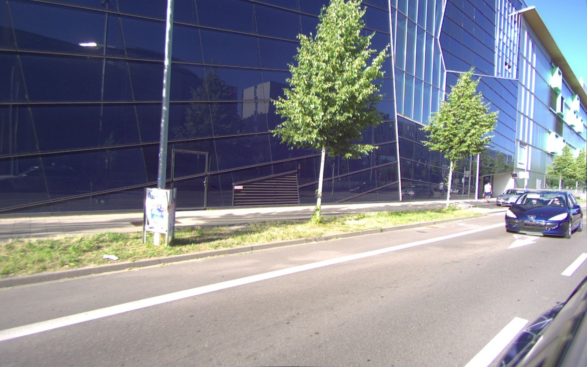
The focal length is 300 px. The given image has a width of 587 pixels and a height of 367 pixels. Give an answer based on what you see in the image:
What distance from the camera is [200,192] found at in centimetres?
1173

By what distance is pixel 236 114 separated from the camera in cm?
1263

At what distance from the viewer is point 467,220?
1381 centimetres

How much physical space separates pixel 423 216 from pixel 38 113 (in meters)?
14.1

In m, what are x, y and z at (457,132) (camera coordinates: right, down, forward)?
(9.00, -2.44, 16.25)

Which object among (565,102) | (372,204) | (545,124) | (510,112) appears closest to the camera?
(372,204)

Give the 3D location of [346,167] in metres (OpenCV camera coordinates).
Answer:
(3.26, -0.71, 17.30)

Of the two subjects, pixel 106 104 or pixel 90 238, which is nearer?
pixel 90 238

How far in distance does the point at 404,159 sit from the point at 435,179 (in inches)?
203

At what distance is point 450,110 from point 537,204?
749 centimetres

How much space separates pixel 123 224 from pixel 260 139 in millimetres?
6883

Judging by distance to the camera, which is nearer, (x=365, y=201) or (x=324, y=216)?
(x=324, y=216)

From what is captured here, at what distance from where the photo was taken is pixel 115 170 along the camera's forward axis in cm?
983

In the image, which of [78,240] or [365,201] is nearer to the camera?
[78,240]

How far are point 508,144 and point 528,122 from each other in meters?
9.29

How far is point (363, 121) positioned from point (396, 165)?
11.1 metres

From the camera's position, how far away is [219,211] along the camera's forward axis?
11.4 meters

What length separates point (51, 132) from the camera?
28.7 ft

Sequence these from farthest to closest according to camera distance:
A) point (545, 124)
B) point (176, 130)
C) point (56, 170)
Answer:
point (545, 124) → point (176, 130) → point (56, 170)

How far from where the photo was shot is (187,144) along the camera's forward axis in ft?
37.1

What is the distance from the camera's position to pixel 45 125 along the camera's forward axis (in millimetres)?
8666

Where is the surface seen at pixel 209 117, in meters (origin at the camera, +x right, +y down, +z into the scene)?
(-3.13, -2.34, 11.83)

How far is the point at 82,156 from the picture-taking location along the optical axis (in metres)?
9.25
